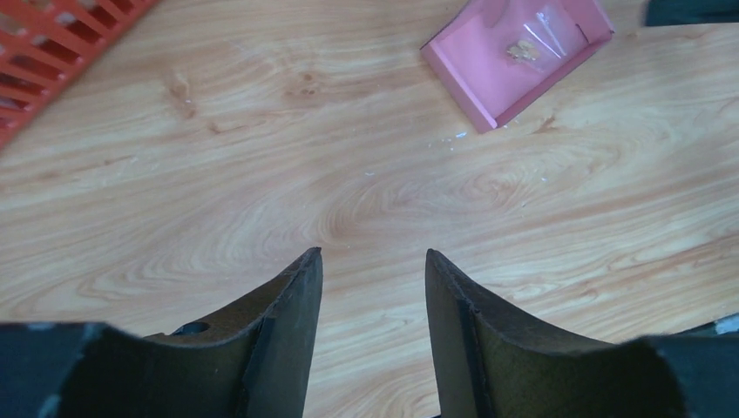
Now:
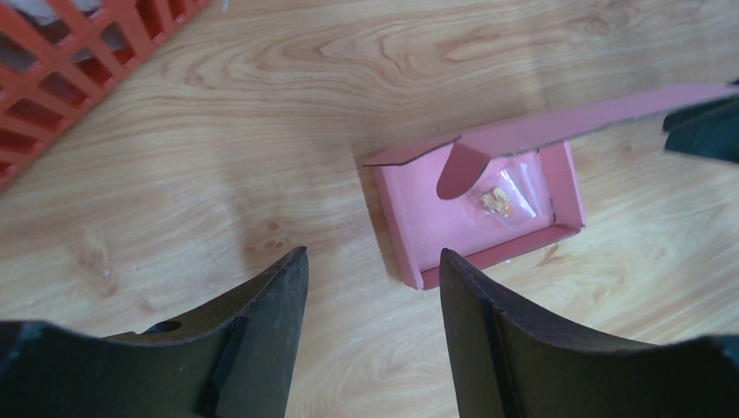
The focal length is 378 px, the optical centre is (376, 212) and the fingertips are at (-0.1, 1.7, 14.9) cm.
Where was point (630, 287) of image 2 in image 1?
[628, 164]
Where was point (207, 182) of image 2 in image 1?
[261, 40]
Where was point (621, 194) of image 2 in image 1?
[622, 78]
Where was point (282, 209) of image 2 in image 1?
[315, 65]
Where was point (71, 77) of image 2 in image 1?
out of view
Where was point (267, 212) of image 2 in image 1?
[303, 66]
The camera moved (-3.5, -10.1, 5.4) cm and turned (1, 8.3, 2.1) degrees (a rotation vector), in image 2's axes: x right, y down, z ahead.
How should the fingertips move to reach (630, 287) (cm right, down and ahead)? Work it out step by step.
Match in image 1: (628, 164)
Lens distortion: small
Corrected for the turn = (628, 164) rotated by (-1, -8.3, -2.1) degrees = (553, 167)
Parallax in y = 167 - 287 = -120 px
Pixels from centre = 167 - 212 = -45 px
Depth = (focal length × move down - pixels from centre × move ahead) / parallax = (378 × (-10.1) - (-45) × 5.4) / (-120) = (-3817.8 - (-243)) / (-120) = -3574.8 / (-120) = 29.8 cm
Right of the camera ≈ 20.3 cm
Down from the camera ≈ 6.0 cm
From the fingertips = (right, down, depth) - fingertips = (20.3, 6.0, 29.8) - (-0.1, 1.7, 14.9) = (20.4, 4.3, 14.9) cm
Between the fingers? no
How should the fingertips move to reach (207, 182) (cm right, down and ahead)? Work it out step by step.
Match in image 1: (261, 40)
Lens distortion: small
Corrected for the turn = (261, 40) rotated by (-1, -8.3, -2.1) degrees = (193, 44)
Parallax in y = 44 - 182 = -138 px
Pixels from centre = 44 - 212 = -168 px
Depth = (focal length × move down - pixels from centre × move ahead) / parallax = (378 × (-10.1) - (-168) × 5.4) / (-138) = (-3817.8 - (-907.2)) / (-138) = -2910.6 / (-138) = 21.1 cm
Right of the camera = (x - centre x) × depth / focal length = (207 - 376) × 21.1 / 378 = -9.4 cm
Down from the camera = (y - centre y) × depth / focal length = (182 - 212) × 21.1 / 378 = -1.7 cm
From the fingertips = (right, down, depth) - fingertips = (-9.4, -1.7, 21.1) - (-0.1, 1.7, 14.9) = (-9.3, -3.4, 6.2) cm
Between the fingers? no
